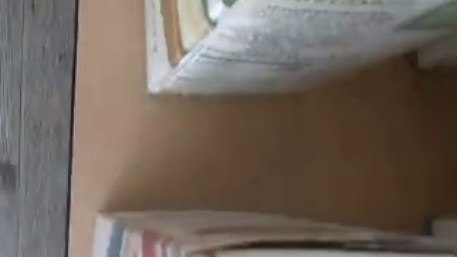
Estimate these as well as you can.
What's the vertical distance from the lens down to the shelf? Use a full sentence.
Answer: The lens's height over the shelf is 0.341 m.
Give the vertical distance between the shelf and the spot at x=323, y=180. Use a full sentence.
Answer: Relative to the shelf, the height of the spot at x=323, y=180 is 0.000 m.
